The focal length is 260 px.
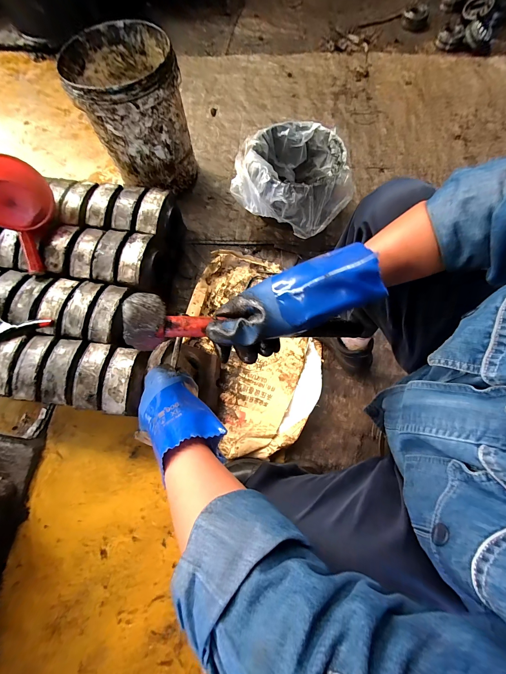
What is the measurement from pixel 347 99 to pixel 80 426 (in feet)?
4.787

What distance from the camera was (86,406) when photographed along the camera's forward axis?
1.945 feet

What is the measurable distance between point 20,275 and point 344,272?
2.742 feet

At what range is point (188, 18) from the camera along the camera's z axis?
1220 mm

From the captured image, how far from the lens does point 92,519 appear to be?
0.681 meters

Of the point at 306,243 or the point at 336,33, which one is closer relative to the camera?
the point at 306,243

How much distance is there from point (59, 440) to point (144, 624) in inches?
19.38

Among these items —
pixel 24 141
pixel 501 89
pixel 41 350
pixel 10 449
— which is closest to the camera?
pixel 41 350

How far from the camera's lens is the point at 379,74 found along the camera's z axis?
1004 mm

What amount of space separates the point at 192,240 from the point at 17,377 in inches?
24.63

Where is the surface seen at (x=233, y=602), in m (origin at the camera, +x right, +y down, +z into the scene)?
(-0.013, 0.175, 0.174)

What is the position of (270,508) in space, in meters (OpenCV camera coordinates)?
(0.016, 0.151, 0.232)

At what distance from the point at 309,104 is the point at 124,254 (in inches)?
36.27

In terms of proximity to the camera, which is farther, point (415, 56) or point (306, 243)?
point (415, 56)

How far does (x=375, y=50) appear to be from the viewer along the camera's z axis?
3.332 feet

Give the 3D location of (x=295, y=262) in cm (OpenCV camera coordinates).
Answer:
(14.0, -24.2, 85.9)

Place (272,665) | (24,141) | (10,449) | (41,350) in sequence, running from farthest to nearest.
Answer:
1. (24,141)
2. (10,449)
3. (41,350)
4. (272,665)

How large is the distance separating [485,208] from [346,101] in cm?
108.4

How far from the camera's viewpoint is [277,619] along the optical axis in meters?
0.162

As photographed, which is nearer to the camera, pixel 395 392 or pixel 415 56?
pixel 395 392

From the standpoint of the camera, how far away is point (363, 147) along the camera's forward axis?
0.961 meters

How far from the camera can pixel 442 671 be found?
127 millimetres

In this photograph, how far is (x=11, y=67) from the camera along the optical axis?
1161mm
